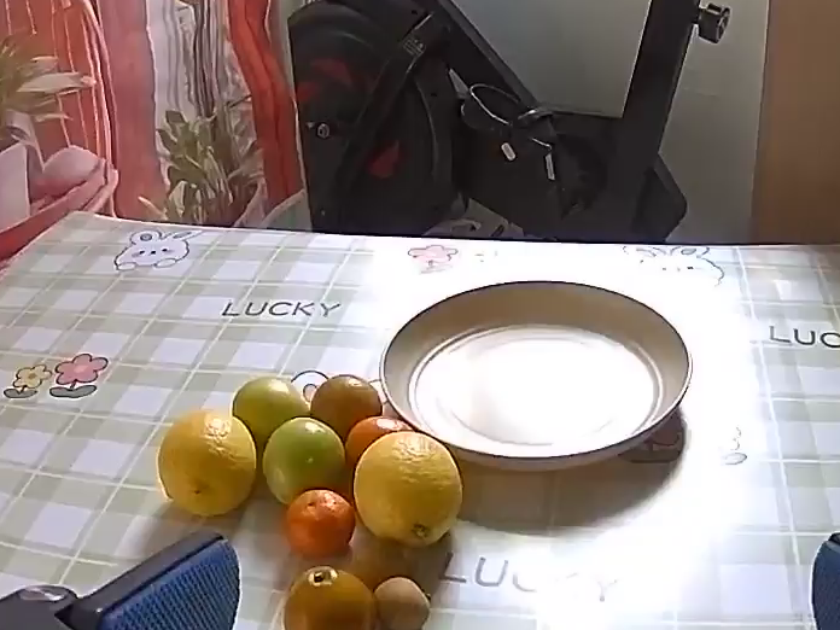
### Depth reading at the lime @ (302,456)?
(A) 31.6 centimetres (B) 46.3 centimetres
(B) 46.3 centimetres

### is the big yellow citrus fruit @ (403,478) thinner than 2 centimetres across
(A) No (B) Yes
(A) No

### how far away is the orange @ (330,608) from the camera in this shot
(A) 38.0 centimetres (B) 24.6 centimetres
(A) 38.0 centimetres

### Straight-line distance, the big yellow citrus fruit @ (403,478) to the lime @ (302,456)?
(A) 10.2 centimetres (B) 4.4 centimetres (C) 6.7 centimetres
(C) 6.7 centimetres

### At what distance from the camera does the big yellow citrus fruit @ (403,478) appear?
(A) 73.3 centimetres (B) 125.1 centimetres (C) 43.0 centimetres (D) 25.2 centimetres
(C) 43.0 centimetres

